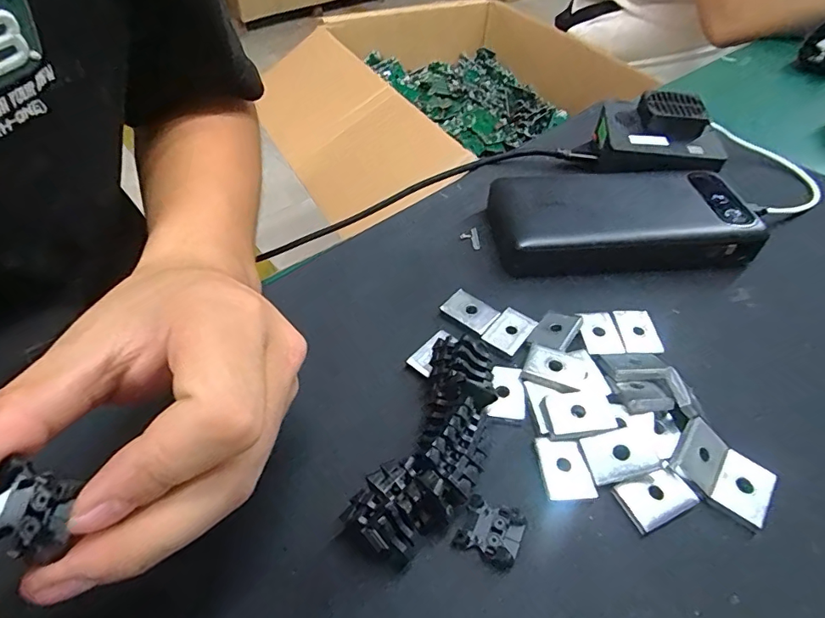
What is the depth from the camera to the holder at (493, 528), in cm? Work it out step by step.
Edges: (458, 528), (517, 555)
True size parallel to the image plane ≈ 2.5 cm
Size in the image = √((517 - 458)² + (555 - 528)²) = 65 px
Focal length ≈ 480 px
Distance = focal length × true size / size in the image = 480 × 2.5 / 65 = 18.5 cm
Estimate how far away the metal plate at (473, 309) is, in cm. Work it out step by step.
Edges: (448, 298), (491, 324)
True size parallel to the image plane ≈ 2.8 cm
Size in the image = √((491 - 448)² + (324 - 298)²) = 50 px
Distance = focal length × true size / size in the image = 480 × 2.8 / 50 = 26.9 cm
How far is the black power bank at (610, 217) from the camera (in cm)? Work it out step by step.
Edges: (489, 228), (755, 214)
True size parallel to the image plane ≈ 16.8 cm
Size in the image = √((755 - 489)² + (228 - 214)²) = 266 px
Distance = focal length × true size / size in the image = 480 × 16.8 / 266 = 30.3 cm
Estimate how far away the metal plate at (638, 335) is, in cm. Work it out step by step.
Edges: (612, 312), (663, 352)
True size parallel to the image plane ≈ 3.4 cm
Size in the image = √((663 - 612)² + (352 - 312)²) = 65 px
Distance = focal length × true size / size in the image = 480 × 3.4 / 65 = 25.1 cm
